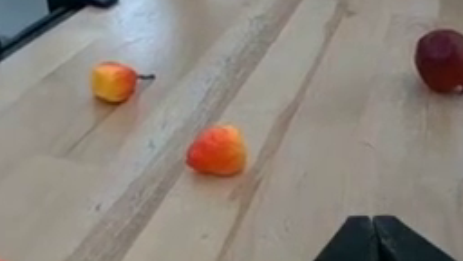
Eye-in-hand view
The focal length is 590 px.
Hit the brown fruit seen at [444, 53] sideways toward the nearest side edge of the frame. Which way is that, right or left? Right
Starting from the centre of the picture, which direction leads away from the brown fruit seen at [444, 53], left or right? Left
Suppose the gripper picks items starting from the bottom of the frame and working up. Which of the small orange ball fruit seen at [219, 154] or the brown fruit seen at [444, 53] does it pick first? The small orange ball fruit
